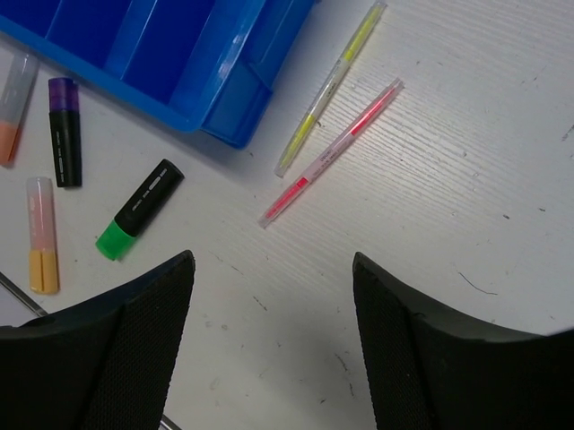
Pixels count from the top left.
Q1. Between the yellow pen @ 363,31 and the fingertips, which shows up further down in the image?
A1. the fingertips

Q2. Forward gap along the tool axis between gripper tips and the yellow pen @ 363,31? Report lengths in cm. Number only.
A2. 19.5

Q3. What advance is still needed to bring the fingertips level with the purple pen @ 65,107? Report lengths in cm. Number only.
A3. 21.2

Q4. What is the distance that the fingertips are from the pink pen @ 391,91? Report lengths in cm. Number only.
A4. 17.7

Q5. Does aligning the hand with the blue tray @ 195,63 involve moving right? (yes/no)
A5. no

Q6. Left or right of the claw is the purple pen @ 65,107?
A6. left

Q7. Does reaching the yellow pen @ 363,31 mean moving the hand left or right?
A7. right

